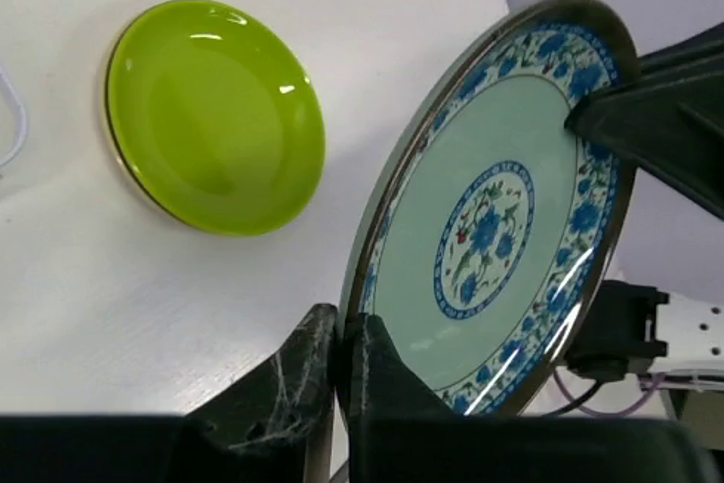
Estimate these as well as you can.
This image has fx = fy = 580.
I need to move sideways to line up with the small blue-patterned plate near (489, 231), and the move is 5 cm to the right.
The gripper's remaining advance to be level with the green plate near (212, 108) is 23 cm.
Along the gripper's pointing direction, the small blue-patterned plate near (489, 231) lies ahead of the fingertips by 5 cm.
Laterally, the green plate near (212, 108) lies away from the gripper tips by 10 cm to the left.
